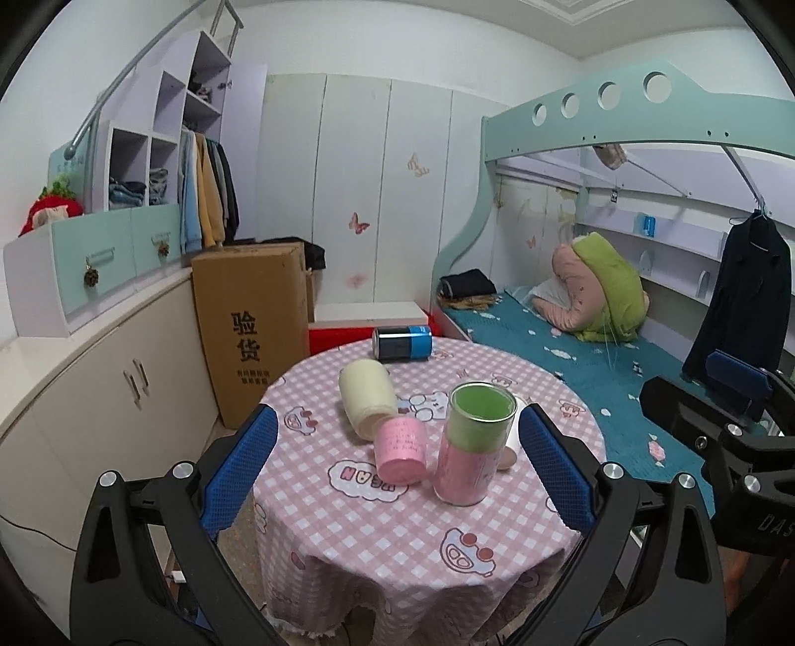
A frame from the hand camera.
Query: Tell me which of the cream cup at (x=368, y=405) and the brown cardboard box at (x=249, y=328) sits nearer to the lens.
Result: cream cup
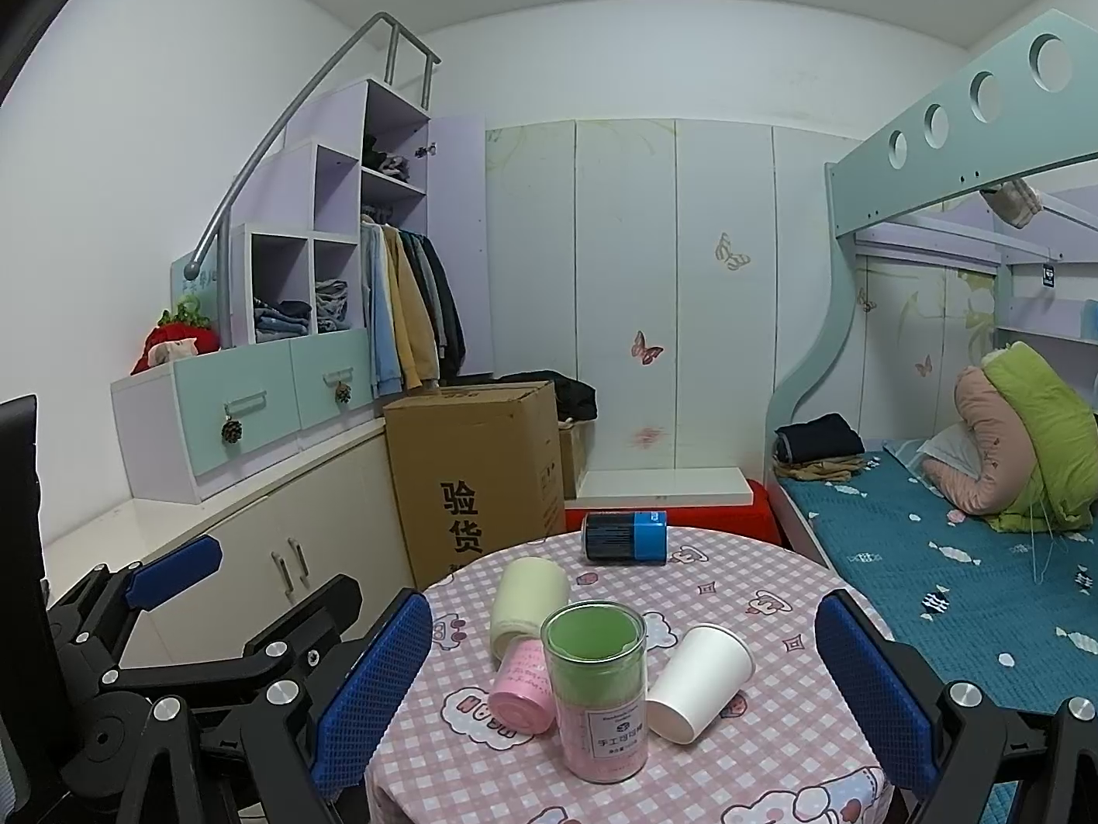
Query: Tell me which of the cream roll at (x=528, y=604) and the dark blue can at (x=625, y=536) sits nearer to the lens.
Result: cream roll
